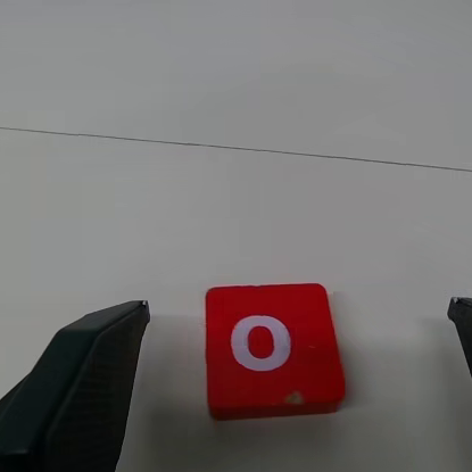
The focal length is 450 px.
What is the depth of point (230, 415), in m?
0.101
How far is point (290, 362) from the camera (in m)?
0.101
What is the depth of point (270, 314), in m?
0.107
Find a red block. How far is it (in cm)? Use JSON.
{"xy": [272, 353], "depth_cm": 10.2}
